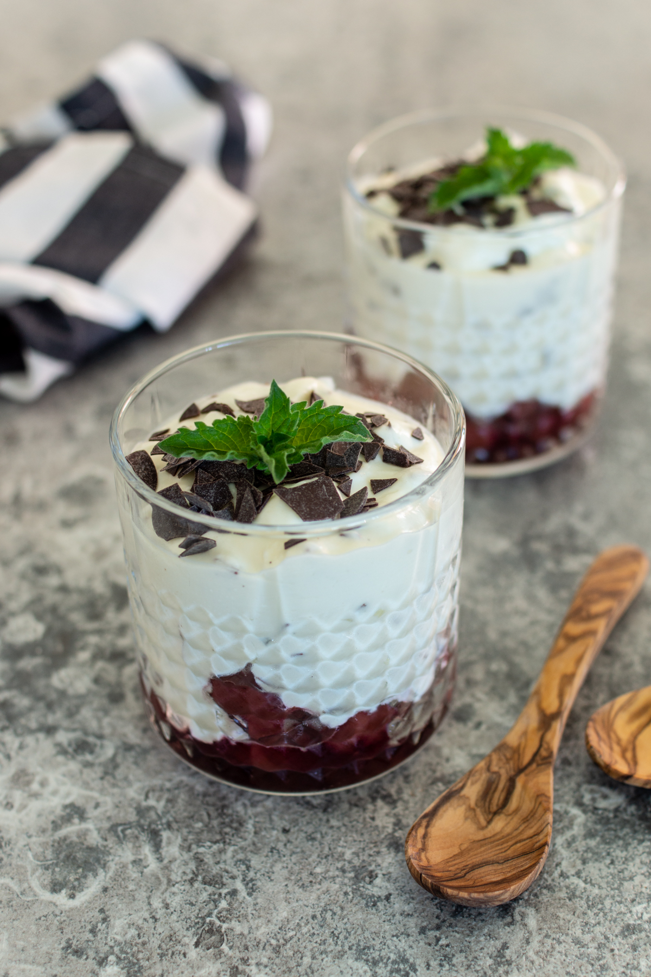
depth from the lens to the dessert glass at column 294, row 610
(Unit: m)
0.349 m

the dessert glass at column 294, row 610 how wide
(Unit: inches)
3.0 in

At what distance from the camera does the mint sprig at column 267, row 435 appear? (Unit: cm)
36.7 cm

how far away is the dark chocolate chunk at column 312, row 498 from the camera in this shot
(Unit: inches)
14.0 in

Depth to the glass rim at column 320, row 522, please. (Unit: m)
0.341 m

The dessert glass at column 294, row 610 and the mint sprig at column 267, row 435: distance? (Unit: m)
0.045 m

